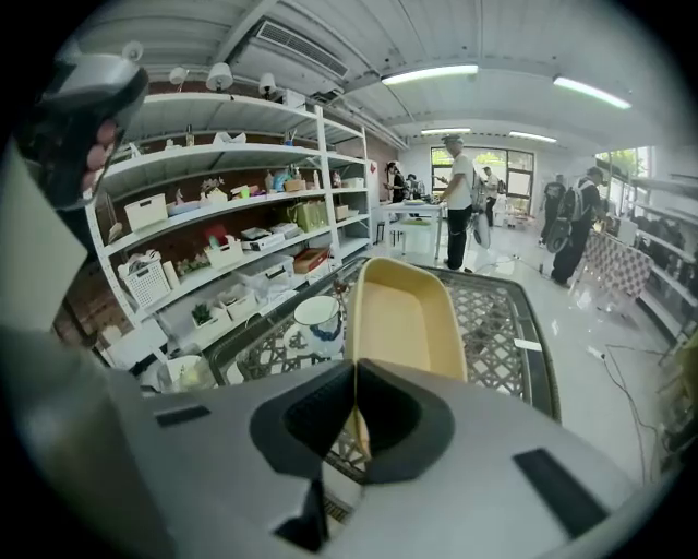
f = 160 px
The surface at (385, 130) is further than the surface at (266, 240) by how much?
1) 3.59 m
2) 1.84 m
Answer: 2) 1.84 m
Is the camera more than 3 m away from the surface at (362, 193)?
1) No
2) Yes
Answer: 1) No
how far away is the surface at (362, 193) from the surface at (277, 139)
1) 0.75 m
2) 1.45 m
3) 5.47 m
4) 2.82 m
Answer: 2) 1.45 m
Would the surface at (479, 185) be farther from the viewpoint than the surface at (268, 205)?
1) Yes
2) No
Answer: 2) No
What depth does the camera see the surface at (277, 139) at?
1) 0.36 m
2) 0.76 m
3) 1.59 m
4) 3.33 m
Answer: 3) 1.59 m
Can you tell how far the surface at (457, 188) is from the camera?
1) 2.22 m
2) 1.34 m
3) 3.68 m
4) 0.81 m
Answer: 2) 1.34 m
